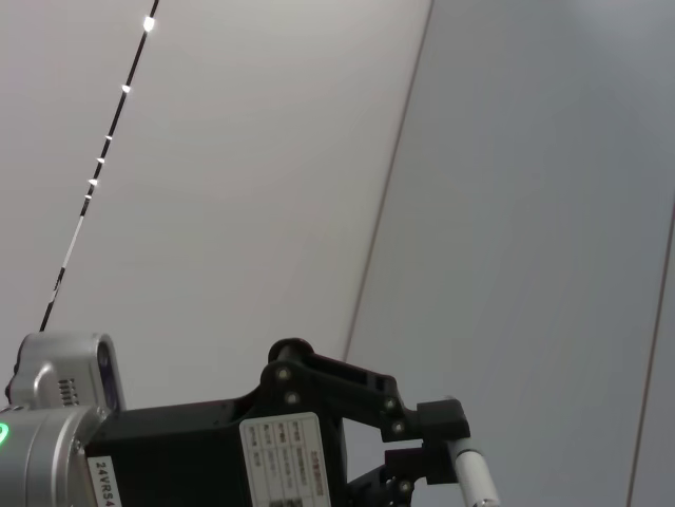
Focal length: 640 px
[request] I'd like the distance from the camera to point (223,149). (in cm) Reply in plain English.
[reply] From where the picture was taken, point (223,149) is about 78.5 centimetres away.
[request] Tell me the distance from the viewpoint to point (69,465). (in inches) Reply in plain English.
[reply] Point (69,465) has a depth from the camera of 7.8 inches.
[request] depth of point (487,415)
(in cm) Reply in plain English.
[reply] Relative to the camera, point (487,415) sits at a depth of 60.6 centimetres.
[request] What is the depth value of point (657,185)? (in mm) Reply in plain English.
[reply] From the viewpoint of this photo, point (657,185) is 541 millimetres away.
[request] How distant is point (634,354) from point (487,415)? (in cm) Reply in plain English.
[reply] A straight line from point (487,415) to point (634,354) would be 15.3 centimetres long.
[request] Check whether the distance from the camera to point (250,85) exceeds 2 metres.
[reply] No
